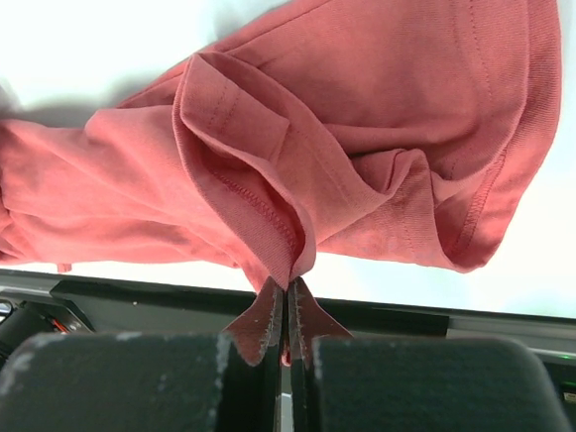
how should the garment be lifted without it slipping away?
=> pinch a fold firmly, lift slowly
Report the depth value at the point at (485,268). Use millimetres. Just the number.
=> 198
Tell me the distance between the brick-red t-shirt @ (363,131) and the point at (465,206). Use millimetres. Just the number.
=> 60
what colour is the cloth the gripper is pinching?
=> a dusty coral red
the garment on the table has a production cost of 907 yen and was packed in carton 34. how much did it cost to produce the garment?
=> it cost 907 yen to produce.
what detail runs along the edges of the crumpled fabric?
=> lines of stitching
